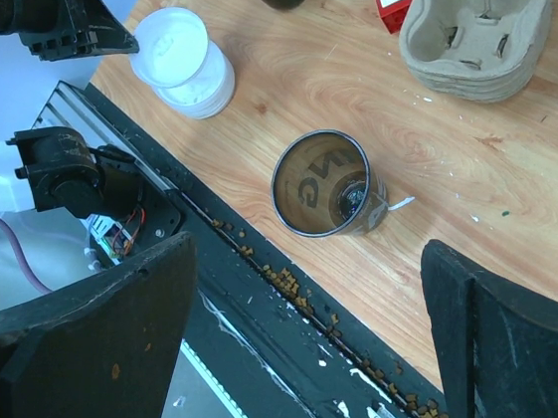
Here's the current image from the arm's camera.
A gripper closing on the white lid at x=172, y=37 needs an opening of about 78 millimeters.
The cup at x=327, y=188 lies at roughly 409 millimeters from the camera.
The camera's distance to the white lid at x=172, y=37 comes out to 459 millimeters.
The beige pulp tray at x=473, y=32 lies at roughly 368 millimeters from the camera.
